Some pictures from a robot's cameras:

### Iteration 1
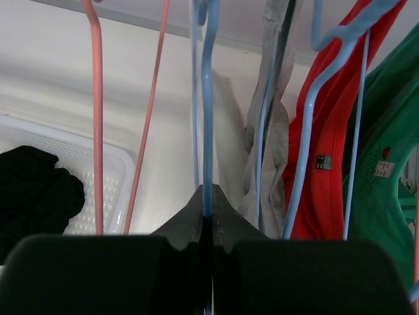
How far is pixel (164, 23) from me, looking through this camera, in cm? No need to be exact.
55 centimetres

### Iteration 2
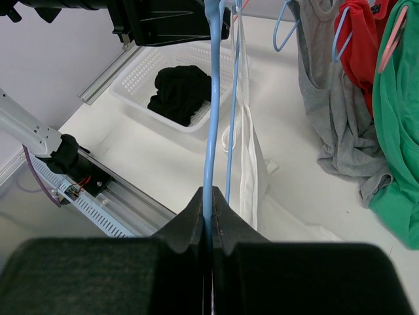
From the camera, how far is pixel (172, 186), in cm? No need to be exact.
63 centimetres

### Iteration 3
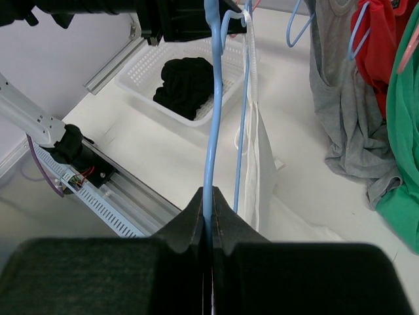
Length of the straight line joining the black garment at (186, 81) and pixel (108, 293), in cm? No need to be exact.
64 centimetres
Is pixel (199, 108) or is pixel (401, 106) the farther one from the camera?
pixel (199, 108)
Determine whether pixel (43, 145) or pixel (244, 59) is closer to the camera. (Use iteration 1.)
pixel (43, 145)
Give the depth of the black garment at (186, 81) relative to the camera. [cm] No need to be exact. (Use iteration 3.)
64 centimetres
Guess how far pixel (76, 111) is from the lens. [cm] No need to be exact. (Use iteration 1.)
51 centimetres
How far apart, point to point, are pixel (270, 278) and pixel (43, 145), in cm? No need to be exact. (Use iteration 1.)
51 centimetres
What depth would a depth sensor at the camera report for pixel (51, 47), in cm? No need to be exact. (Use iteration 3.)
78 centimetres
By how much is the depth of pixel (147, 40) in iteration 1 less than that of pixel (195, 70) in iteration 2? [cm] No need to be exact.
18 centimetres
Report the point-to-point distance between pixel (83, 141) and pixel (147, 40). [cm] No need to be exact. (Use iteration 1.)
28 centimetres
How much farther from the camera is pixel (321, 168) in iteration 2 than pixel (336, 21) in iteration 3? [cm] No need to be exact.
14 centimetres
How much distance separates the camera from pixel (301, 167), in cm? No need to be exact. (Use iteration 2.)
57 centimetres
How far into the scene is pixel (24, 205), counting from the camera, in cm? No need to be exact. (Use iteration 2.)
73 centimetres
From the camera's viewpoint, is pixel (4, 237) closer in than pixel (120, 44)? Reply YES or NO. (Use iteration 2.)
YES
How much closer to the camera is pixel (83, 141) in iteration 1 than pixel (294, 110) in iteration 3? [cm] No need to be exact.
24 centimetres
